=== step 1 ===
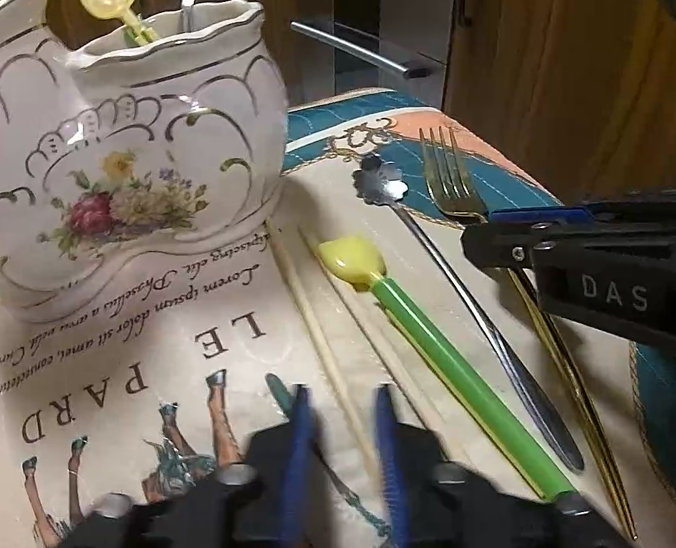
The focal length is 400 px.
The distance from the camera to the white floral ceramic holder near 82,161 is 117 mm.
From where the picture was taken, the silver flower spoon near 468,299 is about 154 mm away.
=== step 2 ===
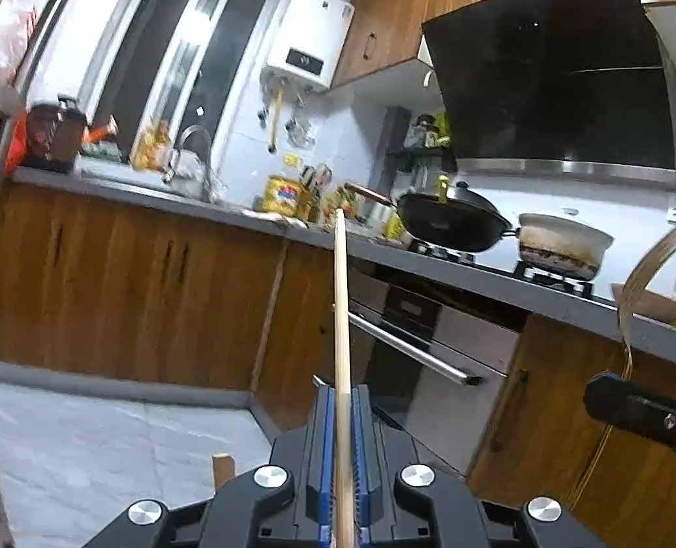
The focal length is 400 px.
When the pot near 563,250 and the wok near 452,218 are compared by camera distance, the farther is the wok.
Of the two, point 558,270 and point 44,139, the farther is point 44,139.
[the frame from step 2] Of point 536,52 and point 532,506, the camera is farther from point 536,52.
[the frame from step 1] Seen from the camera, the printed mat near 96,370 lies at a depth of 134 mm.
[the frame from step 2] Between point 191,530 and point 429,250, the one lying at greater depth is point 429,250.
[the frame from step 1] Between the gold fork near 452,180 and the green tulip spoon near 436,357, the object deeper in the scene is the gold fork.
